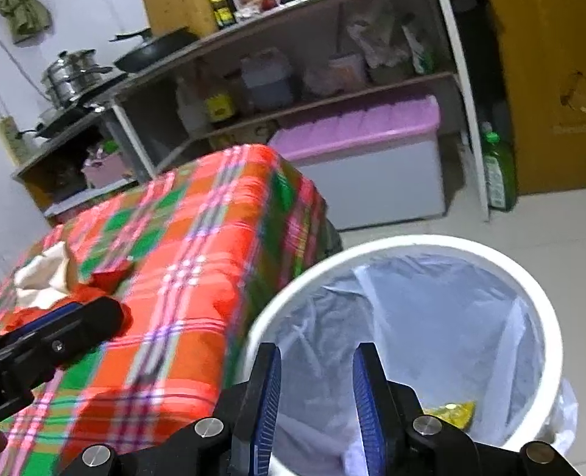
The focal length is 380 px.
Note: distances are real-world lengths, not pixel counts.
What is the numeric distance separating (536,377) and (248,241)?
28.3 cm

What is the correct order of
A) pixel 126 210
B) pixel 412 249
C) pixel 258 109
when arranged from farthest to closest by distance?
1. pixel 258 109
2. pixel 126 210
3. pixel 412 249

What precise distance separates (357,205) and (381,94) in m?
0.417

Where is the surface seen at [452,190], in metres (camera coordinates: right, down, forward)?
(0.539, -0.168, 1.184)

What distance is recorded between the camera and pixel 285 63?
3.906ft

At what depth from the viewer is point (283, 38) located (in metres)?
1.228

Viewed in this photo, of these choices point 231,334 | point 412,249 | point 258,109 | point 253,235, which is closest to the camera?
point 231,334

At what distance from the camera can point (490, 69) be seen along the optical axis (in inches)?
36.53

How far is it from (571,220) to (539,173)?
17.7cm

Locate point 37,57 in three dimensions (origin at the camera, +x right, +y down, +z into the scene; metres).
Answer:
(-1.309, -0.939, 1.416)

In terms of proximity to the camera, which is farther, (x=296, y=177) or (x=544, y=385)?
(x=296, y=177)

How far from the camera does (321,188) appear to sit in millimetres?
1109

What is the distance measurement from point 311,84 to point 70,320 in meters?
1.190

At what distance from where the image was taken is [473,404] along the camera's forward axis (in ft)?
1.072

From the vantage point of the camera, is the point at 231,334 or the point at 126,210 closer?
the point at 231,334

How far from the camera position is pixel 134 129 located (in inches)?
44.52

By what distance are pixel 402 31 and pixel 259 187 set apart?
86.8cm

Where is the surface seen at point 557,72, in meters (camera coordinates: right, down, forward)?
(0.704, -0.467, 0.757)

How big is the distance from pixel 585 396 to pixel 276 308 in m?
0.639

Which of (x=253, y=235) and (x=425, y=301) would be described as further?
(x=253, y=235)

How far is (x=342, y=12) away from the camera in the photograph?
3.749 feet

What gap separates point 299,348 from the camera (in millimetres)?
339

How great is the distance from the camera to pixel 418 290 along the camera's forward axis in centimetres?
33.8
